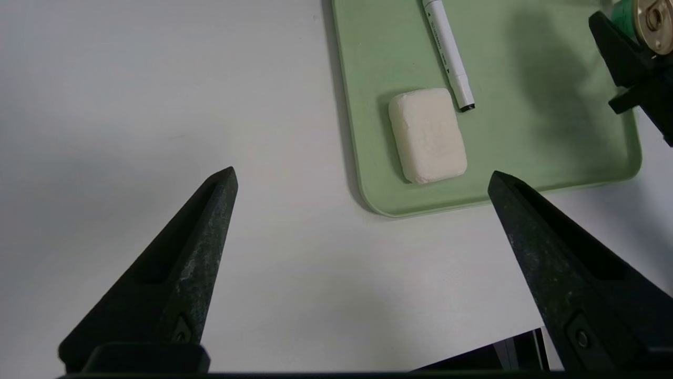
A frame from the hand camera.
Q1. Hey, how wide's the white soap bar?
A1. around 61mm

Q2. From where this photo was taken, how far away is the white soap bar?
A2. around 309mm

